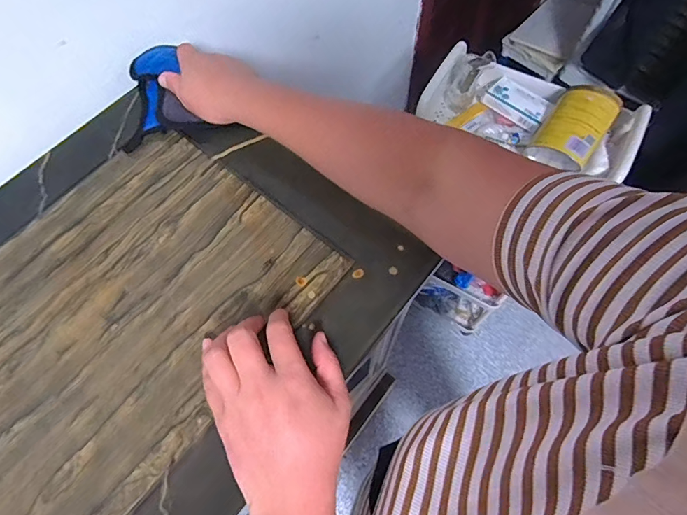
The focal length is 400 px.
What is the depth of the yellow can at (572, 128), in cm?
74.8
